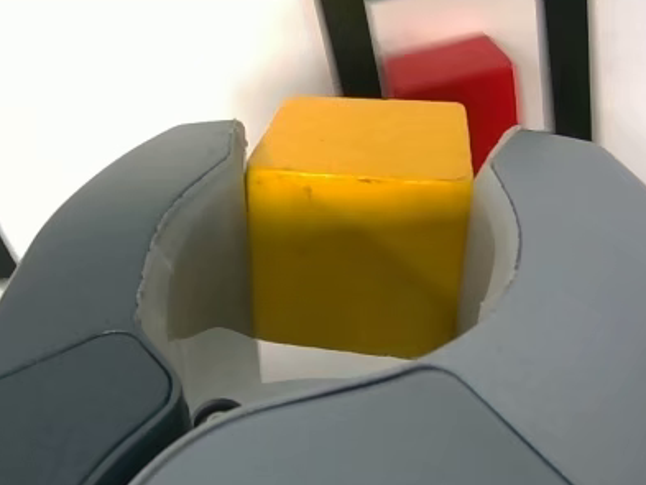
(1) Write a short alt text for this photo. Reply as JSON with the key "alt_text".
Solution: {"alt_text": "A yellow block between grey gripper fingers, with a red block and black strips on a white surface behind it"}
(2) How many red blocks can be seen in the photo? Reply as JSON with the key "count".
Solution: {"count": 1}
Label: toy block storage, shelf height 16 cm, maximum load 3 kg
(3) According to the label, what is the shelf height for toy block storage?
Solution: The shelf height is 16 cm.
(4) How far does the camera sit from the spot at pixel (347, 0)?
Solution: 9.4 inches.
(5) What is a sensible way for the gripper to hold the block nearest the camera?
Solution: Grip it evenly by opposite sides
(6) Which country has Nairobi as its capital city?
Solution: Kenya
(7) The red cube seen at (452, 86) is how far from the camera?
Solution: 8.7 inches.
